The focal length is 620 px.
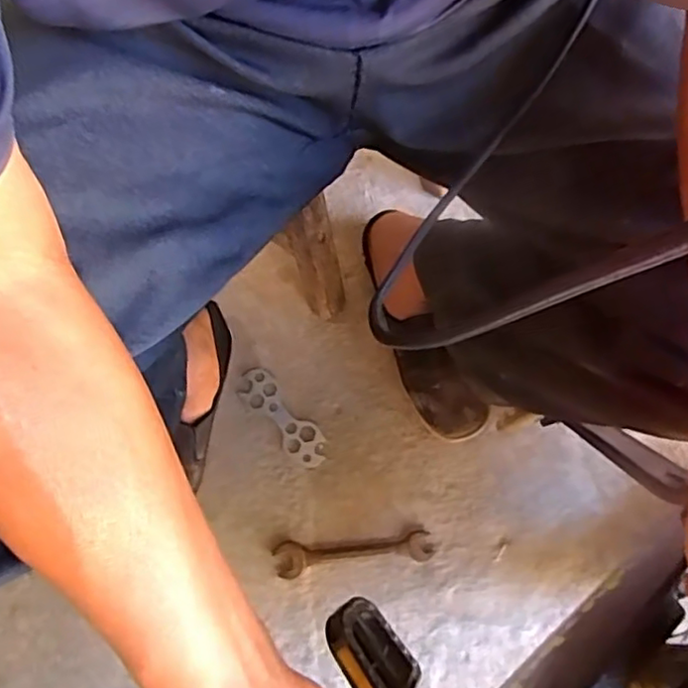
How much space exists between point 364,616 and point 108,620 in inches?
12.65

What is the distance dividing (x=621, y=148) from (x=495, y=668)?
19.99 inches

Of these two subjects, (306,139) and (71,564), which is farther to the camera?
(306,139)

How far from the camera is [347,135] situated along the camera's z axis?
419mm

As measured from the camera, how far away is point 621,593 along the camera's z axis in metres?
0.485

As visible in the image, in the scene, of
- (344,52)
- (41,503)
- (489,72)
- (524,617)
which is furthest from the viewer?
(524,617)

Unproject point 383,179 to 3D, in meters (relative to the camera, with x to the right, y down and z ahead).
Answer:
(0.046, -0.205, 0.768)

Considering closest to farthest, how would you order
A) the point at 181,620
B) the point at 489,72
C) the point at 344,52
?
the point at 181,620 < the point at 344,52 < the point at 489,72

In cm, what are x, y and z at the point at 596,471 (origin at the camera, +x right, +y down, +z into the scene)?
(26.3, 13.3, 68.4)

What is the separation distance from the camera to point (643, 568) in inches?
19.41

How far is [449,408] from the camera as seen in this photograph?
0.658 m

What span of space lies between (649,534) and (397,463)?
0.856 ft

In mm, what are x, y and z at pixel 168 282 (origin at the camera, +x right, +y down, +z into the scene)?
(-101, -35, 342)

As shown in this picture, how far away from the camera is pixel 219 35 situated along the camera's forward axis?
33.3 centimetres

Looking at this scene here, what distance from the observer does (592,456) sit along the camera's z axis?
27.07 inches

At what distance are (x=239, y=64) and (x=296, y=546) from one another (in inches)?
18.91

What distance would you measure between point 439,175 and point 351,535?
1.259ft

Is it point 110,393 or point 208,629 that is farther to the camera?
point 208,629

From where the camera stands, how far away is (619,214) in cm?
36.2

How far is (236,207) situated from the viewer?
395 millimetres

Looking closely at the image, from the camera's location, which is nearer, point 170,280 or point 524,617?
point 170,280

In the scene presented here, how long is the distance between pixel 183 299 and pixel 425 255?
30.6 centimetres

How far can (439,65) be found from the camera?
361mm
